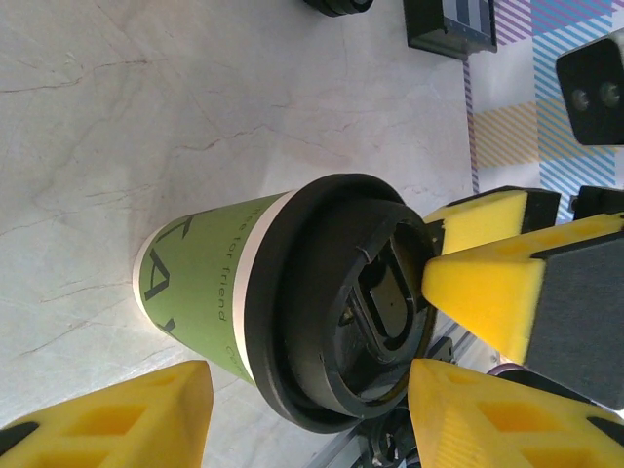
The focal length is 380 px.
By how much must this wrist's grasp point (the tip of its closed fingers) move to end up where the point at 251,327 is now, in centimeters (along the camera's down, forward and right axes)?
(-0.9, 1.6, -1.7)

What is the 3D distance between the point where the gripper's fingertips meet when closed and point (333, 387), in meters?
0.017

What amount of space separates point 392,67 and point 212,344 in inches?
13.69

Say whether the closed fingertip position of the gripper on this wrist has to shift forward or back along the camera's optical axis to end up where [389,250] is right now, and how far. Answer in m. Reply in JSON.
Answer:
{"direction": "forward", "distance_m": 0.029}

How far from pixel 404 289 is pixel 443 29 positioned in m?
0.357

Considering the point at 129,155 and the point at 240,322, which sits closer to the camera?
the point at 240,322

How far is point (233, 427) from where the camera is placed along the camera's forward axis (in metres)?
0.234

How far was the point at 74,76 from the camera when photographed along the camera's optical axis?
16.9cm

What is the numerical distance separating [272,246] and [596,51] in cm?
15.0

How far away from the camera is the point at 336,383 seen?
0.351 feet

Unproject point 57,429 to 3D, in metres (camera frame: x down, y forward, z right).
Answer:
(0.031, 0.061, -0.040)

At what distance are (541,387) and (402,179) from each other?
22.3 cm

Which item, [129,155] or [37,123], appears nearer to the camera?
[37,123]

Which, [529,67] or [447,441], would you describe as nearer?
[447,441]

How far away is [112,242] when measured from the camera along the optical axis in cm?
18.1

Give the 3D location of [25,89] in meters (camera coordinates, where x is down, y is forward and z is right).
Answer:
(-0.060, 0.156, -0.115)

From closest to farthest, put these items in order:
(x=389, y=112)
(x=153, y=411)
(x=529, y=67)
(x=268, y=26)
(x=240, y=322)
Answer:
(x=153, y=411) → (x=240, y=322) → (x=268, y=26) → (x=389, y=112) → (x=529, y=67)

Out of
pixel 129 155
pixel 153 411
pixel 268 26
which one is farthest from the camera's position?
pixel 268 26

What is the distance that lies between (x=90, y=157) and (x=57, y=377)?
0.322ft

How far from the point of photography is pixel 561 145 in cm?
53.9

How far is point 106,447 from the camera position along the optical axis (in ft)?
0.188

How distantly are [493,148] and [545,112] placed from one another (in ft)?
0.272

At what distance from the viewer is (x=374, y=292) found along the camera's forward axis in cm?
11.6

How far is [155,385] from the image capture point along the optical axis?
0.249ft

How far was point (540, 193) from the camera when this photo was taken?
18.0cm

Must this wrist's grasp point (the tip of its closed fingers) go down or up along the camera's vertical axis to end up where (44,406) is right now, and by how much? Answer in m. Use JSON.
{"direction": "down", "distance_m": 0.037}

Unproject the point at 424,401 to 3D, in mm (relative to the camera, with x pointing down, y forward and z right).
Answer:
(36, 83, 26)
